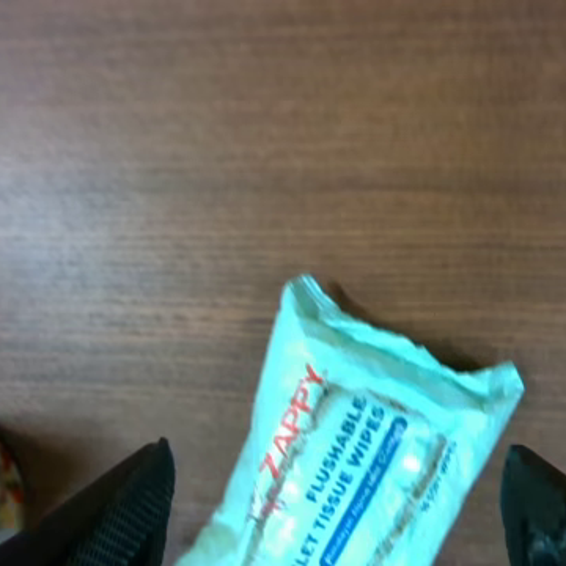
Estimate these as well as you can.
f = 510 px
gap between jaw tips and the packet @ (378,425) in cm? Answer: approx 5.0 cm
